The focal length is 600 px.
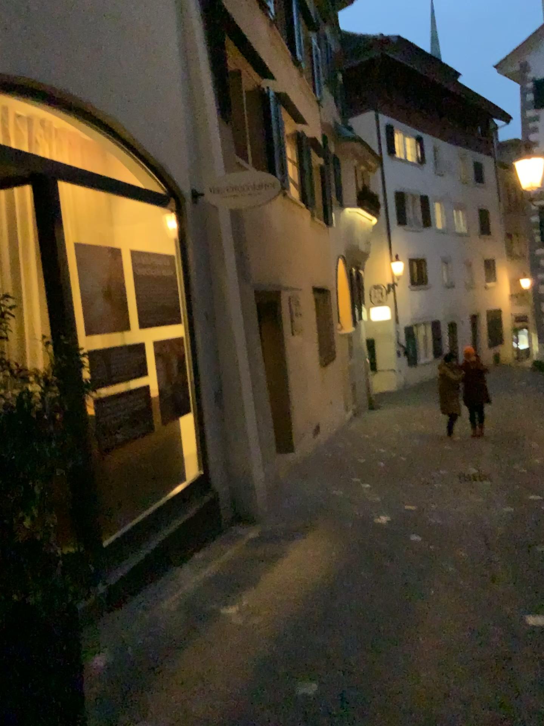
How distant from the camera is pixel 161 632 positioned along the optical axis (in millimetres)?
3020

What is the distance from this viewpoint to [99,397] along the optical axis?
11.3 ft

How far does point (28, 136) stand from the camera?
2.97 meters

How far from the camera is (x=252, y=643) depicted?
2.88 m

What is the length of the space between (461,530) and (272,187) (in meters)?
3.04

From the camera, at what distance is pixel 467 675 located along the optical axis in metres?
2.58

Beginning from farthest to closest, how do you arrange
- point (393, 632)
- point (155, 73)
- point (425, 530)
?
1. point (425, 530)
2. point (155, 73)
3. point (393, 632)

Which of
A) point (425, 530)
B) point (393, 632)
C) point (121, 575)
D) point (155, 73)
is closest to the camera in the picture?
point (393, 632)

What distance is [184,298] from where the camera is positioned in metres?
4.56

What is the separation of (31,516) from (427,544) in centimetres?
335

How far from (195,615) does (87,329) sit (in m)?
1.67

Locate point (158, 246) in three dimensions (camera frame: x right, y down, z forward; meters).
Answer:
(-0.85, -0.82, 4.59)

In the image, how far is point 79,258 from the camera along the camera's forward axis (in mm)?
3424

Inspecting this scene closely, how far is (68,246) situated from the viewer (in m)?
3.35

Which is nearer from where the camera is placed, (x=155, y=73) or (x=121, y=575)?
(x=121, y=575)

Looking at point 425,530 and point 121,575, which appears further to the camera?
point 425,530

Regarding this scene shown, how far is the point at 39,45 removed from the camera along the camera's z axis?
9.92ft

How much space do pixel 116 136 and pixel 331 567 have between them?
120 inches

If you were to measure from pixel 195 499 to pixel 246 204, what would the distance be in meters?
2.28

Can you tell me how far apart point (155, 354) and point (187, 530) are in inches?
51.4

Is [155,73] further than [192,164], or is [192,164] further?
[192,164]

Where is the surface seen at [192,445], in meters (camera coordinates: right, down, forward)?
(-0.59, 0.68, 4.59)

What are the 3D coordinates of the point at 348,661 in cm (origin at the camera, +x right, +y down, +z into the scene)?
(35, 137, 270)
